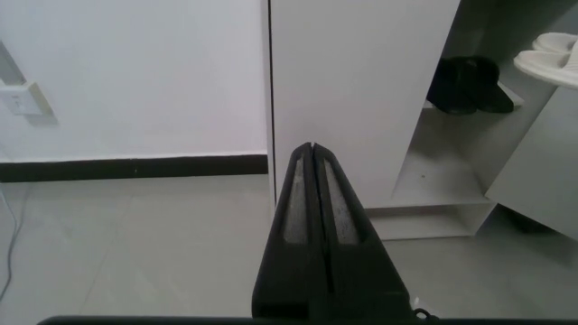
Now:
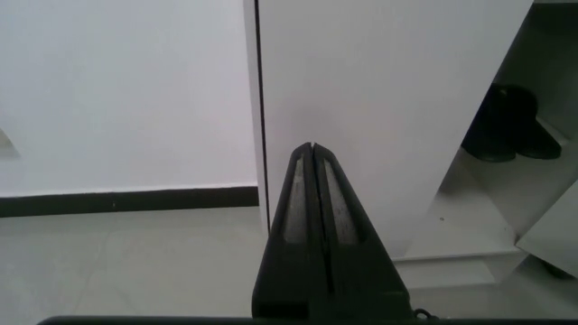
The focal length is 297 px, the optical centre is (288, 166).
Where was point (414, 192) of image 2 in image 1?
[394, 137]
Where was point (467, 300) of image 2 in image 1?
[445, 246]
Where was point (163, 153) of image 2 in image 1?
[182, 121]
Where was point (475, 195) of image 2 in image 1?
[452, 157]
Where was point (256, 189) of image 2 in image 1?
[265, 157]
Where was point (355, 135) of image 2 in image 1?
[344, 83]
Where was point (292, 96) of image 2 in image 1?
[297, 48]
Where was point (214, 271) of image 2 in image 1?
[226, 224]
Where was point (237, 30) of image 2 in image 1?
[249, 11]
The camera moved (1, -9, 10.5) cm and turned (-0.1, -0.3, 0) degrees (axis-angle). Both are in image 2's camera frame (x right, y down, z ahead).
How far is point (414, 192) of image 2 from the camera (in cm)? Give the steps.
Match in image 1: (394, 137)
Lens distortion: small
With the camera's turn undone = (394, 137) rotated by (0.1, 0.3, 0) degrees = (396, 136)
Shift in y = 136 − 192 = -56 px
Pixels from centre = 136 − 166 = -30 px
Depth = (focal length × move down − pixels from centre × move ahead) ÷ shift = (297 × (-9) − (-30) × 10.5) ÷ (-56) = (-2673 − (-315)) ÷ (-56) = -2358 ÷ (-56) = 42.1 cm
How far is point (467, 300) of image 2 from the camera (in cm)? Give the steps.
Match in image 1: (445, 246)
Lens distortion: small
With the camera's turn undone = (445, 246) rotated by (0.1, 0.3, 0) degrees = (447, 246)
Shift in y = 246 − 300 = -54 px
Pixels from centre = 246 − 166 = 80 px
Depth = (focal length × move down − pixels from centre × move ahead) ÷ shift = (297 × (-9) − 80 × 10.5) ÷ (-54) = (-2673 − 840) ÷ (-54) = -3513 ÷ (-54) = 65.1 cm
